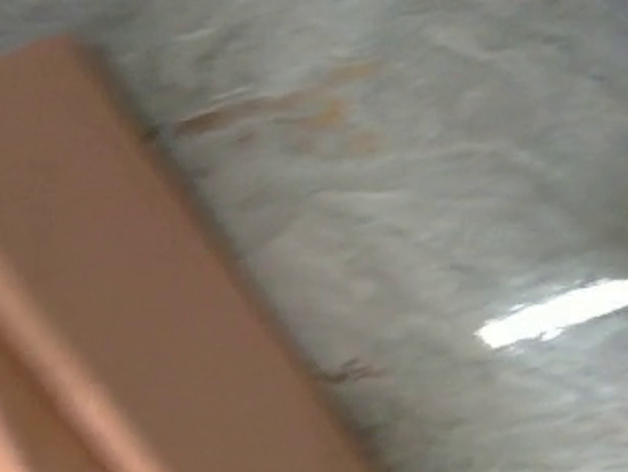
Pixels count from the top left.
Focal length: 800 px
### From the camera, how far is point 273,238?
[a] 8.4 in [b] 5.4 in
b

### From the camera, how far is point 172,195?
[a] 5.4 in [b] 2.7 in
a

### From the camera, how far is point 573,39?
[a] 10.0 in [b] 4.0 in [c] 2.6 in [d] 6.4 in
b

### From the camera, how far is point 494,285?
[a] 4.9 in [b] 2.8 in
a

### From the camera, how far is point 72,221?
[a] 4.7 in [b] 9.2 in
a

